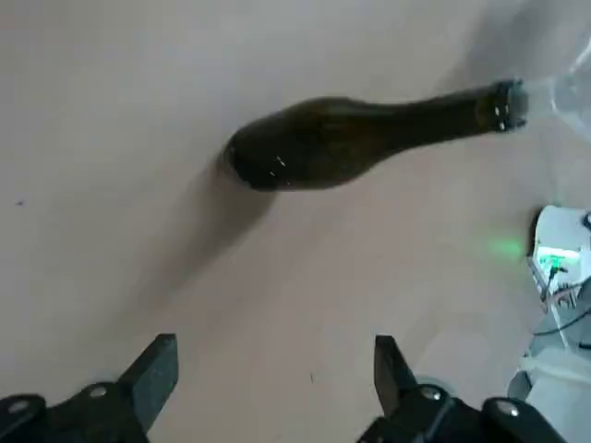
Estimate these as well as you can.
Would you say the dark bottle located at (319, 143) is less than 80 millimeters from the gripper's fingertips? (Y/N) N
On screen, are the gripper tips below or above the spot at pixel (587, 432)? above
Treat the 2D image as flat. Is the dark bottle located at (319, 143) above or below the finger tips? above
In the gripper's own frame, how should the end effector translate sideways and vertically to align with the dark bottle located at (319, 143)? right: 24 millimeters, then up: 101 millimeters
